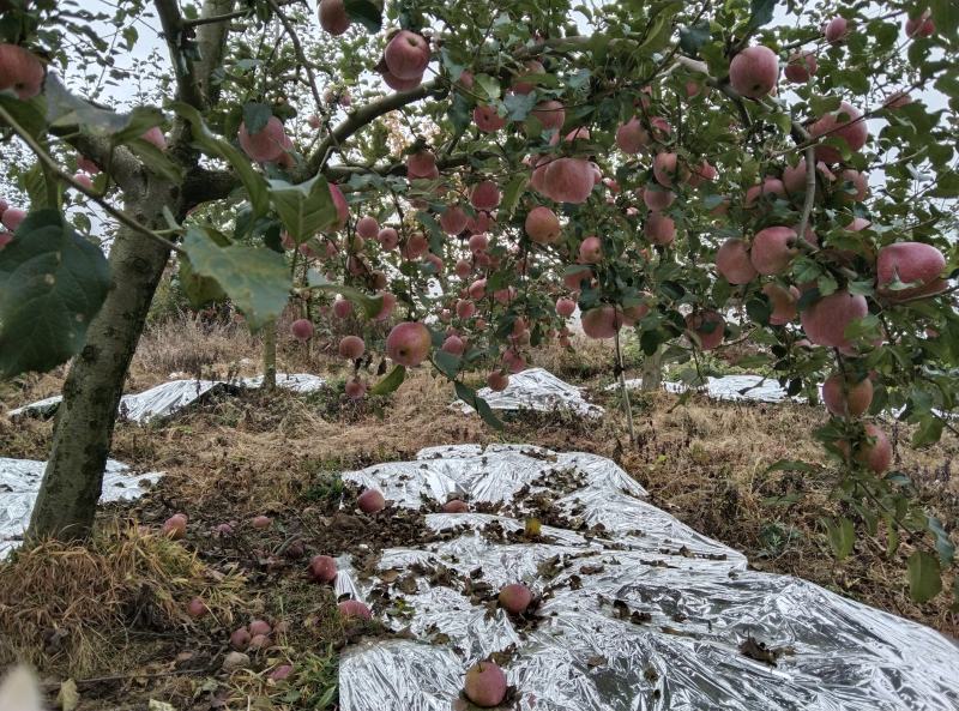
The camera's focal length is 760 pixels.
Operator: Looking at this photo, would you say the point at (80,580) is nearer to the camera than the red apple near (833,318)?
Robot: No
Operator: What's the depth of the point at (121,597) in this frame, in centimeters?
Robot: 130.3
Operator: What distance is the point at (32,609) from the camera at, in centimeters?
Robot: 123.7
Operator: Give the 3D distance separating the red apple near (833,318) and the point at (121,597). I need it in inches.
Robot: 47.0
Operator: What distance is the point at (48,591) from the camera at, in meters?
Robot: 1.261
